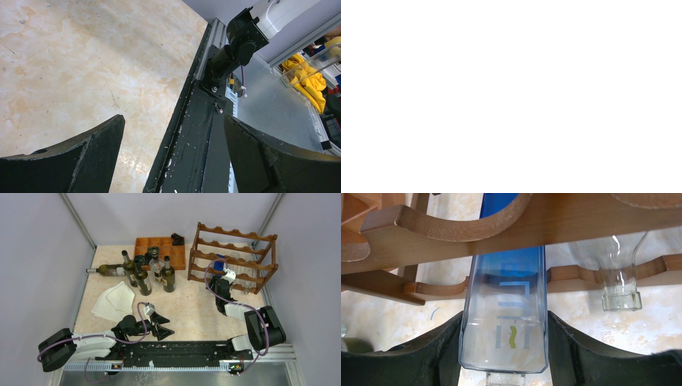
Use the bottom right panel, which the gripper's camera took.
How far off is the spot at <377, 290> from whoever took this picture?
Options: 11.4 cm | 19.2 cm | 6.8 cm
19.2 cm
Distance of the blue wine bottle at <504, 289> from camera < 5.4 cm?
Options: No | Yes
No
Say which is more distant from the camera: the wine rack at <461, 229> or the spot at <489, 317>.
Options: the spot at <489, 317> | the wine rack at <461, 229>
the spot at <489, 317>
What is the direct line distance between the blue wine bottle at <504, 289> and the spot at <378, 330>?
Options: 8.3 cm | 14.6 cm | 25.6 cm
25.6 cm
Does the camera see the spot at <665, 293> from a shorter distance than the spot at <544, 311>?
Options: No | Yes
No
